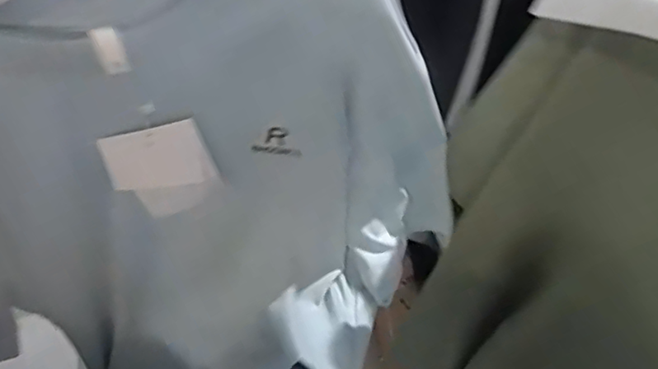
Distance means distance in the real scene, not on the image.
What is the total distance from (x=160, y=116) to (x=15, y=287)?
0.228m

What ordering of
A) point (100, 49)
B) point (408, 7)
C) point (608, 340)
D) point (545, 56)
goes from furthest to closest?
1. point (408, 7)
2. point (608, 340)
3. point (545, 56)
4. point (100, 49)

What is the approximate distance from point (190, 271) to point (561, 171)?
35.5 cm

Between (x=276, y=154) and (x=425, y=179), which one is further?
(x=425, y=179)

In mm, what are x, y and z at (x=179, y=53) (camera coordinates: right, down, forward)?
(-102, -90, 402)

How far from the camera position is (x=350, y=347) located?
48.0cm

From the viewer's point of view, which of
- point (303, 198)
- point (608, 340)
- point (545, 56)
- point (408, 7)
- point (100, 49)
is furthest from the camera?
point (408, 7)

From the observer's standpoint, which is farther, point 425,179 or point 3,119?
point 425,179

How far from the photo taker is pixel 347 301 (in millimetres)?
532

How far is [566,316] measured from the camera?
1.731 feet

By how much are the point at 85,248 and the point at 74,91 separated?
188 millimetres

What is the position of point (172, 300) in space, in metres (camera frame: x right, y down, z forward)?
(-0.157, 0.116, 0.594)

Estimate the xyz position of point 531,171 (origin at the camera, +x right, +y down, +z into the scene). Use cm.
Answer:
(17.0, -1.1, 49.6)

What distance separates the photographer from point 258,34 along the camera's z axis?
1.284 ft

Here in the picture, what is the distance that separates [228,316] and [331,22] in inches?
13.38

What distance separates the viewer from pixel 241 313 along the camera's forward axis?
1.972ft

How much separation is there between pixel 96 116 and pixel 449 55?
356 millimetres

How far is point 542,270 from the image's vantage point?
23.39 inches

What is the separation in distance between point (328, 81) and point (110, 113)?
0.163 m

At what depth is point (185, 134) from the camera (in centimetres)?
47.6

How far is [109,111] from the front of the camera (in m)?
0.436

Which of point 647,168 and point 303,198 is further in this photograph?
point 303,198

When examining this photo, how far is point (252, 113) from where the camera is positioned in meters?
0.476
